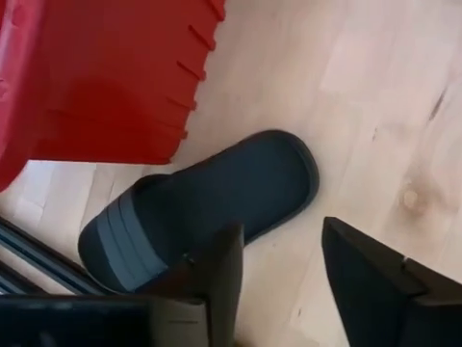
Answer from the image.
<question>The bin at pixel (67, 75) sideways from the fingers: how far? No need to be exact. Use a full sentence.</question>
<answer>The side offset from the fingertips to the bin at pixel (67, 75) works out to 11 cm left.</answer>
<question>How far in front of the end effector tip, along its axis, is the black slide at pixel (249, 187)? No need to be exact. Use a full sentence.</question>
<answer>The along-axis distance from the fingertips to the black slide at pixel (249, 187) works out to 16 cm.</answer>
<question>image from the wrist: is it up or down to get on the bin at pixel (67, 75)
Use a full sentence.</question>
<answer>In my own camera frame, to point at the bin at pixel (67, 75) I have to go up.</answer>
<question>Compute the distance along the gripper's forward axis from the finger tips to the bin at pixel (67, 75). No need to be exact. Use a full sentence.</question>
<answer>The approach-axis offset between the TCP and the bin at pixel (67, 75) is 8 cm.</answer>
<question>Is the gripper lined up with the black slide at pixel (249, 187) to within 3 cm? Return a boolean.</question>
<answer>false</answer>
